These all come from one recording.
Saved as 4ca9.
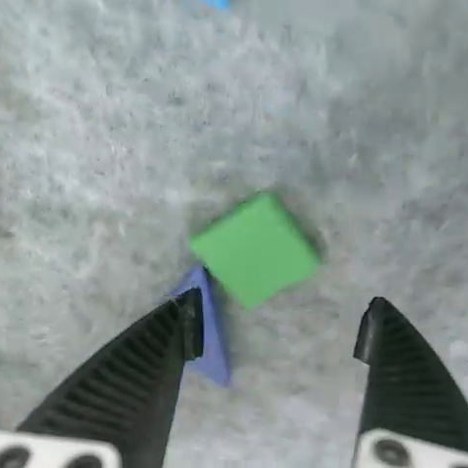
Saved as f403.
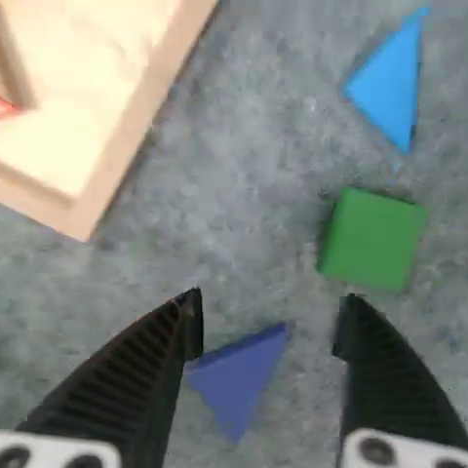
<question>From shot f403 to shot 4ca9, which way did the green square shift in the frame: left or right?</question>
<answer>left</answer>
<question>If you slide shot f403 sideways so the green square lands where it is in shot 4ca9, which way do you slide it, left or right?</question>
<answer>left</answer>
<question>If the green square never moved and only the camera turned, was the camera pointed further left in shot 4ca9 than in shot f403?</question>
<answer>no</answer>
